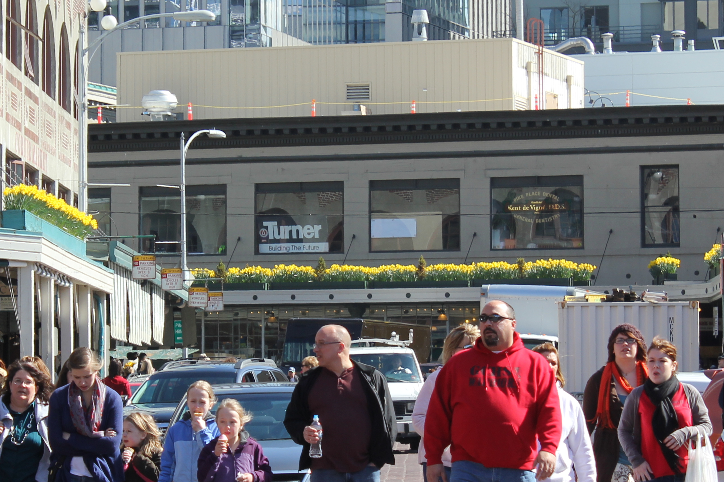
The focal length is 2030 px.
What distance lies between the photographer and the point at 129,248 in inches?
2492

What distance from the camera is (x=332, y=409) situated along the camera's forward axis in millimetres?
12676

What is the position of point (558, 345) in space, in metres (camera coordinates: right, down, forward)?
(3.75, 2.00, 39.23)

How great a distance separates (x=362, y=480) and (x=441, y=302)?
65696mm

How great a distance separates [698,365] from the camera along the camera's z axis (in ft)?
153

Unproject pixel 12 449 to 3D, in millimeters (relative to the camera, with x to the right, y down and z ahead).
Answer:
(-2254, 1348, 13012)

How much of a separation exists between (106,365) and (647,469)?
31611mm

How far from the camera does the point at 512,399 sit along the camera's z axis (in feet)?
38.5

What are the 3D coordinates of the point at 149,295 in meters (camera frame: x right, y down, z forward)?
(-6.11, 1.58, 58.05)

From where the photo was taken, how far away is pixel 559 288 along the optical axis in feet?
147

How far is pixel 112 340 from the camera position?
186ft

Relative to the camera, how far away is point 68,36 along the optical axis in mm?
61711

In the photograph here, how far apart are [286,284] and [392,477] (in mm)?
50768

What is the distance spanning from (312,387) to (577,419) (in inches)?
65.2

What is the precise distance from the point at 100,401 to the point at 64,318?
108ft

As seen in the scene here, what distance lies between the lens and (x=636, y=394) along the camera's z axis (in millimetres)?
12894

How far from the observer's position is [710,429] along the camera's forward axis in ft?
41.8

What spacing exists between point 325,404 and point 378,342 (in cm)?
2848
